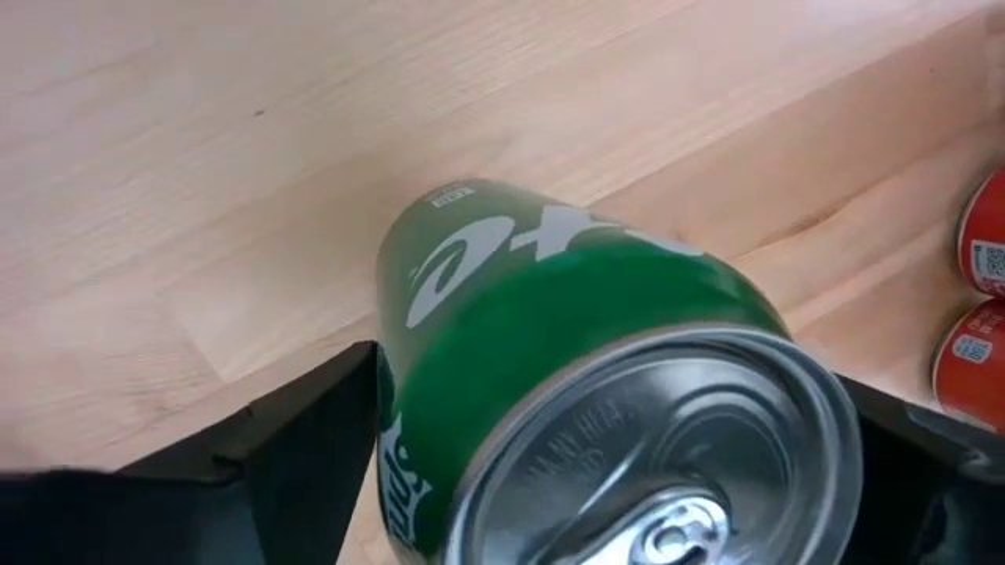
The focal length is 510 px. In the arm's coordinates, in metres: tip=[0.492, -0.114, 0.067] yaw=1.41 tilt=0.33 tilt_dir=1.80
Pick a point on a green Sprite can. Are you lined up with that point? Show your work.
Green Sprite can: pixel (581, 377)
Spot straight below the gripper: (544, 369)
Error right in the picture ≈ -0.013 m (measured parallel to the ground, though from here the point appears right of the landing spot)
Error up in the picture ≈ 0.017 m
Picture right, in the arm's axes = (cos(yaw), sin(yaw)) = (cos(1.41), sin(1.41)) = (0.160, 0.987)
Picture up, in the arm's axes = (-sin(yaw), cos(yaw)) = (-0.987, 0.160)
Move = error right × picture right + error up × picture up = -0.013 × (0.160, 0.987) + 0.017 × (-0.987, 0.160) = (-0.019, -0.010) m
Goal = tip + move = (0.492, -0.114) + (-0.019, -0.010) = (0.473, -0.124) m
Distance to move = √((-0.019)² + (-0.010)²) = 0.021 m
Lined up (within 0.02 m)? 0.021 ≥ 0.02, so no
